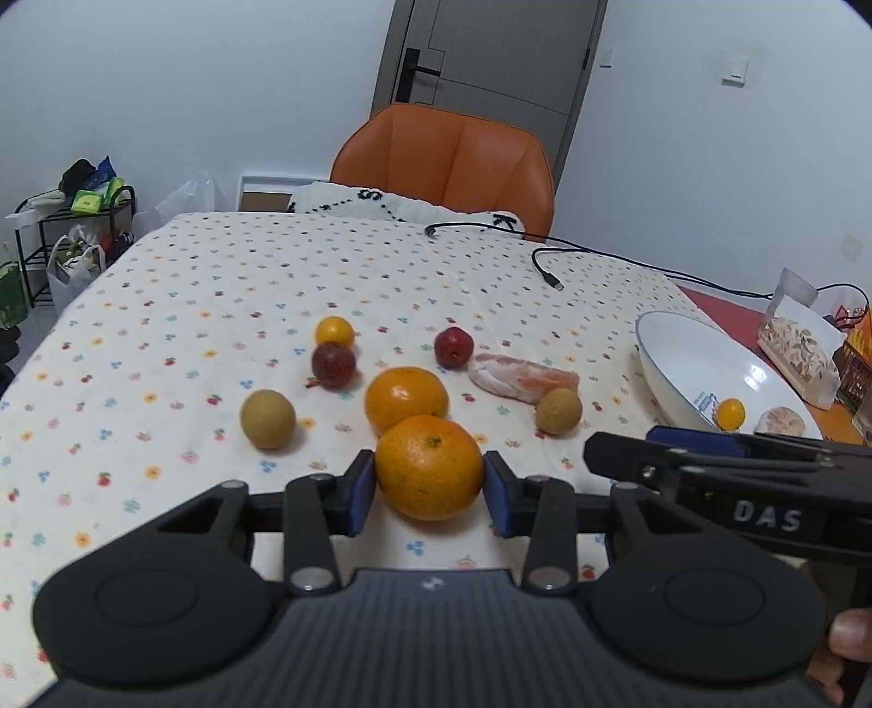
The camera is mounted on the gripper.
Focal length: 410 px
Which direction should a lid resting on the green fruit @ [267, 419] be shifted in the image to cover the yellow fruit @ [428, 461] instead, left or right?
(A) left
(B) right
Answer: (B)
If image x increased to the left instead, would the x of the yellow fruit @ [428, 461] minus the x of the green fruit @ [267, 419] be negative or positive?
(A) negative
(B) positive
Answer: (A)
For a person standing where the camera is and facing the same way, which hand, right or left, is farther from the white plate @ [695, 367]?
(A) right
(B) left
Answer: (B)
